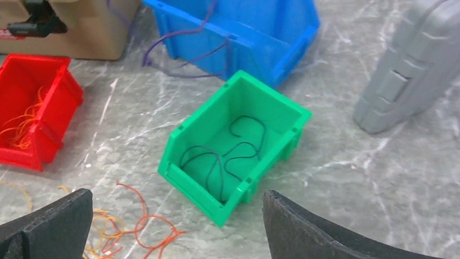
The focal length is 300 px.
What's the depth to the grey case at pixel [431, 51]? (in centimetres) 30.3 cm.
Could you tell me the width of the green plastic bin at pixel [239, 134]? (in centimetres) 12.1 cm.
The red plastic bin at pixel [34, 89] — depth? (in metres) 0.558 m.
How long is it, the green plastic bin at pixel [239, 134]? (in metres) 0.183 m.
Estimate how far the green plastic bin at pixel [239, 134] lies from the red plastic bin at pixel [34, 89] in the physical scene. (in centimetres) 38.5 cm.
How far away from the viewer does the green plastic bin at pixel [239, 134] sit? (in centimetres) 46.6 cm.
